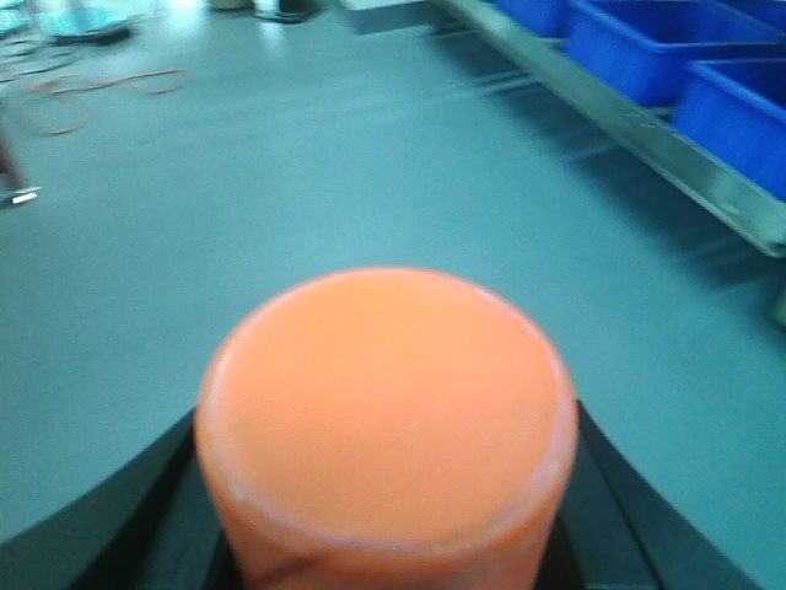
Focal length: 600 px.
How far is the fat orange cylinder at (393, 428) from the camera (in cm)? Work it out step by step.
Real size: about 4.9 cm
Edges: (195, 428), (577, 428)
Size in the image = 577 - 195 = 382 px
Distance from the camera = focal length * real size / size in the image = 600 * 4.9 / 382 = 7.7 cm
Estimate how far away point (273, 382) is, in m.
0.082
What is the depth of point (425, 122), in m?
2.510
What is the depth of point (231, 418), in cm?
7.8
